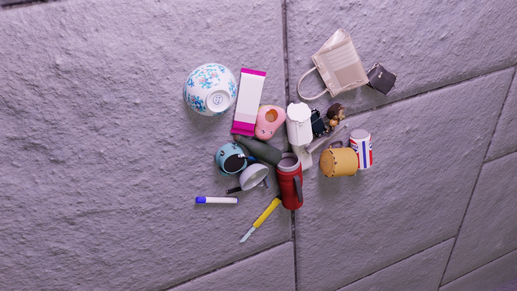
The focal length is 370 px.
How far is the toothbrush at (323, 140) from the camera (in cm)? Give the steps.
Edges: (306, 151), (346, 122)
True size across the line of sight ≈ 16.1 cm
Apparent size = √((346 − 306)² + (151 − 122)²) = 49 px
Distance = focal length × true size / apparent size = 370 × 16.1 / 49 = 121.6 cm
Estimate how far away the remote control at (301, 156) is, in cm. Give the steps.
Edges: (300, 145), (305, 169)
True size across the line of sight ≈ 8.2 cm
Apparent size = √((305 − 300)² + (169 − 145)²) = 25 px
Distance = focal length × true size / apparent size = 370 × 8.2 / 25 = 121.4 cm
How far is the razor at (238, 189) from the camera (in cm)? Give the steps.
Edges: (226, 194), (268, 179)
True size across the line of sight ≈ 14.5 cm
Apparent size = √((268 − 226)² + (194 − 179)²) = 45 px
Distance = focal length × true size / apparent size = 370 × 14.5 / 45 = 119.2 cm
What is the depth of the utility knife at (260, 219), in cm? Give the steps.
Edges: (280, 197), (240, 242)
True size across the line of sight ≈ 21.4 cm
Apparent size = √((280 − 240)² + (242 − 197)²) = 60 px
Distance = focal length × true size / apparent size = 370 × 21.4 / 60 = 132.0 cm
